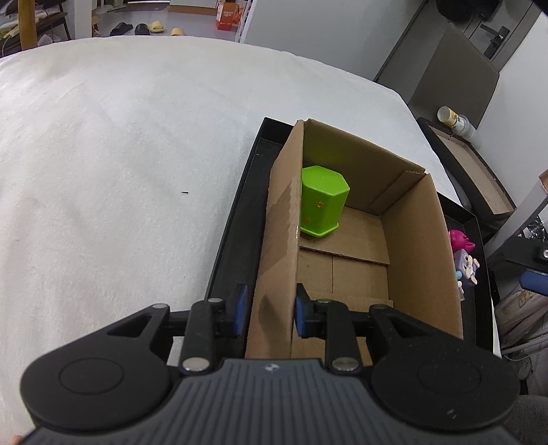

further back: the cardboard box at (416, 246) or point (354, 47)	point (354, 47)
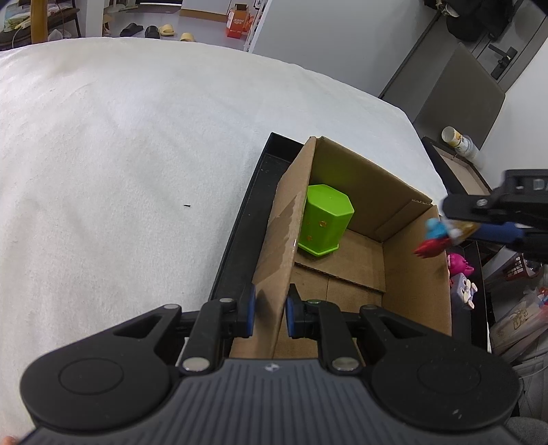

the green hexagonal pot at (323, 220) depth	21.0 cm
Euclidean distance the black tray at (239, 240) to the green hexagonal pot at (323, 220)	7.8 cm
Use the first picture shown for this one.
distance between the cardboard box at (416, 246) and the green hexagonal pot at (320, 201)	10.6 cm
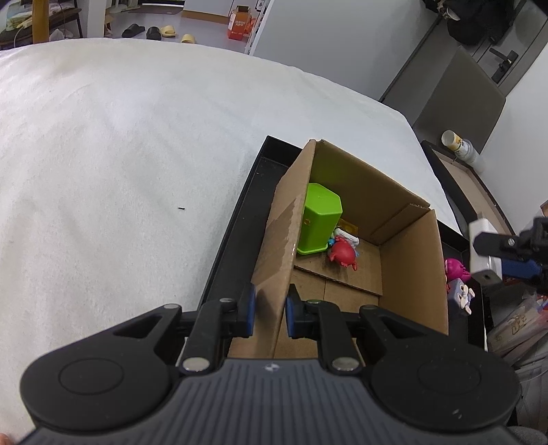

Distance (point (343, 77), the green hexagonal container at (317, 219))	149.4 cm
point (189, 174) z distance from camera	26.1 cm
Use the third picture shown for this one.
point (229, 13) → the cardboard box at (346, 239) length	250.6 cm
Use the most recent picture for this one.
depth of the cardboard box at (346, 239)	24.2 cm
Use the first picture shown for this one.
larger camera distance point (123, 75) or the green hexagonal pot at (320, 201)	point (123, 75)
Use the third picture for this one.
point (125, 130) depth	26.5 cm
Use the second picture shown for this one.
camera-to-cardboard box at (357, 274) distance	25.0 cm
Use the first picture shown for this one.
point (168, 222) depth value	21.7 cm
